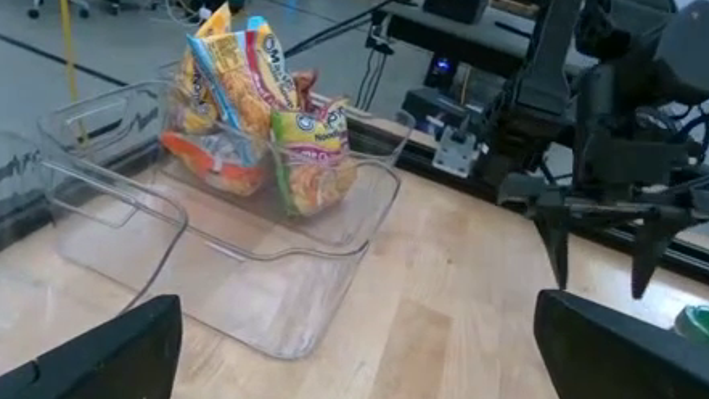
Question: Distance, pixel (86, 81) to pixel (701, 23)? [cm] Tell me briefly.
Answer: About 286.4cm apart.

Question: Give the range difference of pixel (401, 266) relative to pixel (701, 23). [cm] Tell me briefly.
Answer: by 10.0cm

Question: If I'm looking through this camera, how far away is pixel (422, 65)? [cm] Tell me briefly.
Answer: About 364.6cm.

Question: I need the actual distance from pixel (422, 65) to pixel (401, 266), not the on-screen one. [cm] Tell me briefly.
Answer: Roughly 330.1cm.

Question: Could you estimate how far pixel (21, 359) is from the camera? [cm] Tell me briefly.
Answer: About 30.1cm.

